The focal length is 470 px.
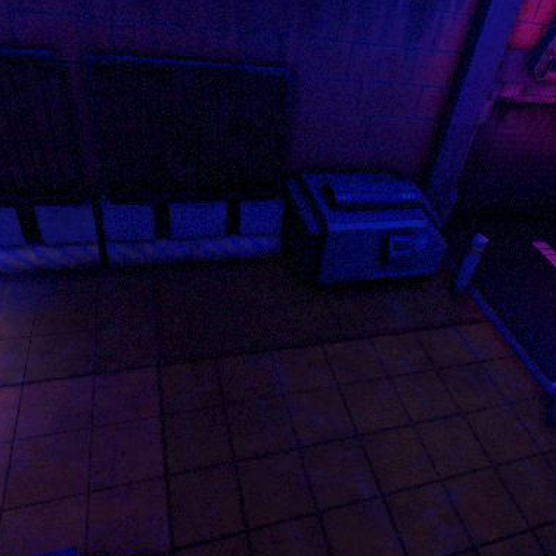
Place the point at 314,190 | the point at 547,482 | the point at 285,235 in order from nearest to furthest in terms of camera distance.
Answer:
1. the point at 547,482
2. the point at 314,190
3. the point at 285,235

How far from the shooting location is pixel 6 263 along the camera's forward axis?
664cm

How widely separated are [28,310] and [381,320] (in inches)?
182

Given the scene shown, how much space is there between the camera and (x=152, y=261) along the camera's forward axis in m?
7.15

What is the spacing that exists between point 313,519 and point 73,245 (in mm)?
4712

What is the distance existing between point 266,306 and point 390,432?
2.46 m

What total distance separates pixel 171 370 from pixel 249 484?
1689 millimetres

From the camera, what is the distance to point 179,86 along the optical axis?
6.24 metres

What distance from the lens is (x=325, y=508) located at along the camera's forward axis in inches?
182

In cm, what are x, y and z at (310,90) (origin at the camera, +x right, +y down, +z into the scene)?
(48, -263, 663)

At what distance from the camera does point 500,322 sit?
6.94 m

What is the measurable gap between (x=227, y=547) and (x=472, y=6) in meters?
7.25

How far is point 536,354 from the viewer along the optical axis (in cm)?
675

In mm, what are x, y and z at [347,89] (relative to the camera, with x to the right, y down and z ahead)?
(1023, -2711, 6728)

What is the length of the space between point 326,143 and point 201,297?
9.82 feet

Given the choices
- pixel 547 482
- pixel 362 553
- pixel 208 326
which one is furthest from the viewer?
pixel 208 326

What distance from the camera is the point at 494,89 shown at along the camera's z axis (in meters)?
7.37

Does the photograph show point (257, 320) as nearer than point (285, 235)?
Yes

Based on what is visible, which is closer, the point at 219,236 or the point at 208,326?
the point at 208,326

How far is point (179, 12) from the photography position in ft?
18.7

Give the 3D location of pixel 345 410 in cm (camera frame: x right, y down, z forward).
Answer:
(82, 157, 552)

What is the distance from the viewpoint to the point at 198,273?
715cm

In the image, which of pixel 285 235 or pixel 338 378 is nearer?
pixel 338 378
